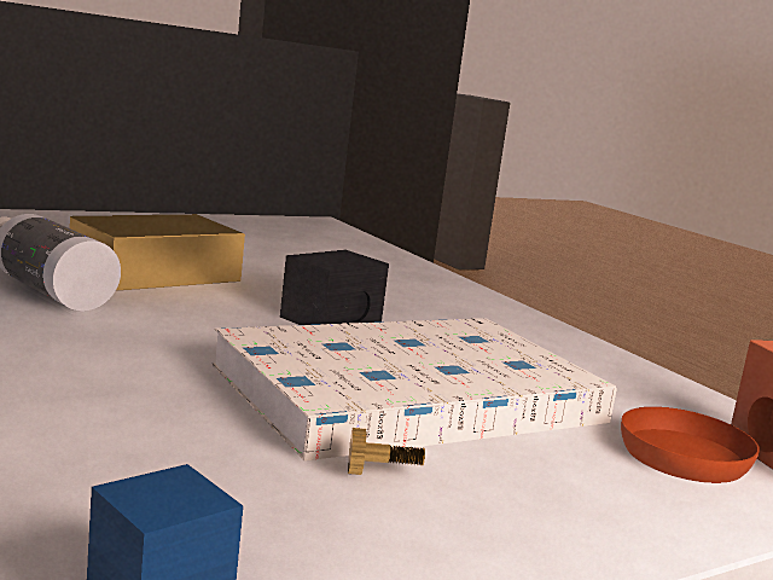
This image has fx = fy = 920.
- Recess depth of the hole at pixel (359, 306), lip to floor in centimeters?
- 0.3cm.
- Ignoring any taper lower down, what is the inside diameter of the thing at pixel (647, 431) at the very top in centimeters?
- 8.0cm.
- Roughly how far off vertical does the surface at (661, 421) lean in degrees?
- 20 deg.
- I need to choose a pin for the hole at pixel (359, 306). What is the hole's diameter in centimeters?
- 2.5cm.
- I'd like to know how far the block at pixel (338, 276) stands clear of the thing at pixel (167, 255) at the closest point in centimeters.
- 9.8cm.
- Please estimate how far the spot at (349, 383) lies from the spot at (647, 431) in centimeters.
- 19.8cm.
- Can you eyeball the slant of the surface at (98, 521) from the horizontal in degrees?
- 90 deg.
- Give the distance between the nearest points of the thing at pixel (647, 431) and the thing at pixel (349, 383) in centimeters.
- 1.5cm.
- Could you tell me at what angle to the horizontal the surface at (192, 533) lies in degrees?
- 90 deg.
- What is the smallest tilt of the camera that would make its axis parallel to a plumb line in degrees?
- 76 deg.
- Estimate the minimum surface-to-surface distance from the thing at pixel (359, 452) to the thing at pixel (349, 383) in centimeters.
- 0.7cm.
